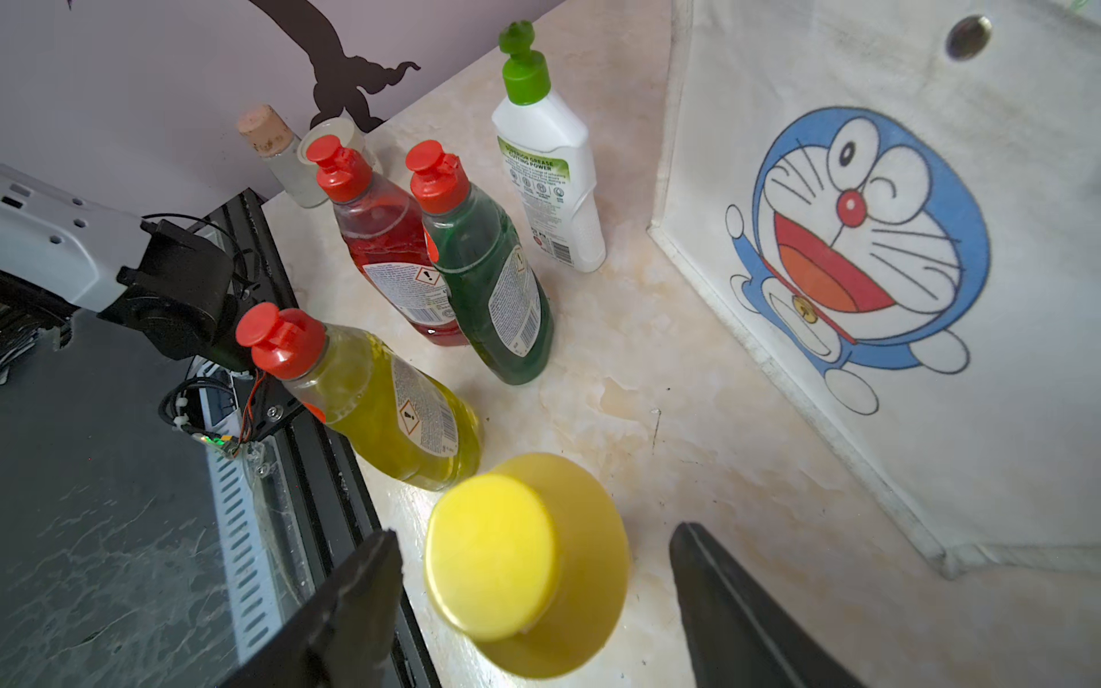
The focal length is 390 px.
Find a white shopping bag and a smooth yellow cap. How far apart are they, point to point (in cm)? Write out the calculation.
White shopping bag: at (877, 211), depth ≈ 17.2 cm
Smooth yellow cap: at (491, 548), depth ≈ 7.5 cm
Difference across the image ≈ 18.5 cm
Depth difference = 17.2 - 7.5 = 9.7 cm
Distance = sqrt(difference across the image^2 + depth difference^2) = sqrt(18.5^2 + 9.7^2) = 20.9 cm
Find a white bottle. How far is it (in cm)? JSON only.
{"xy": [541, 130], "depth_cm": 27.4}
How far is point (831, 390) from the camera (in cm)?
26.1
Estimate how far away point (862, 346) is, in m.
0.21
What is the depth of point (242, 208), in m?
0.58
